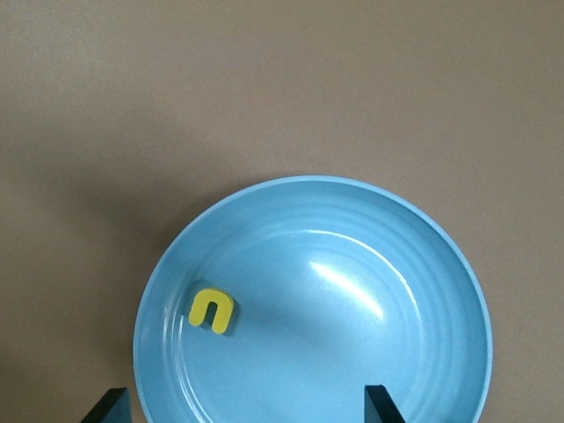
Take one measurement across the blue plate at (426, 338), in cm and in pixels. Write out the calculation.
Actual size ≈ 19.4 cm
Edge pixels: (134, 333), (491, 333)
Size in the image = 491 − 134 = 357 px
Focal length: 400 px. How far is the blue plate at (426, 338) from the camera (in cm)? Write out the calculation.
Depth = focal length × actual size ÷ size in the image = 400 × 19.4 ÷ 357 = 21.7 cm
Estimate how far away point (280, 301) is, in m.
0.233
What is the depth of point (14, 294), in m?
0.237
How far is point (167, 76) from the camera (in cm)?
23.0
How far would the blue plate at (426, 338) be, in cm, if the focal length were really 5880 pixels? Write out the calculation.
Depth = focal length × actual size ÷ size in the image = 5880 × 19.4 ÷ 357 = 319.5 cm
